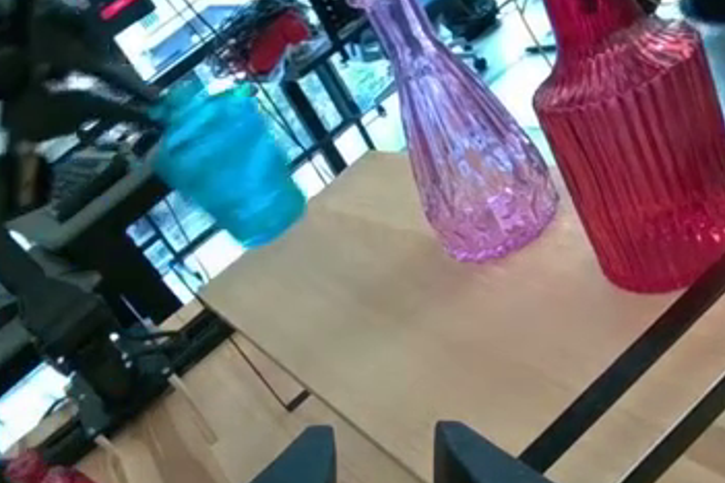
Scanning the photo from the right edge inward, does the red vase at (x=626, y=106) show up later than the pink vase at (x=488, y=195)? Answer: no
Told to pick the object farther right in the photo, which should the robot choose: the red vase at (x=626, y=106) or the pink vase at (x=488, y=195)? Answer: the red vase
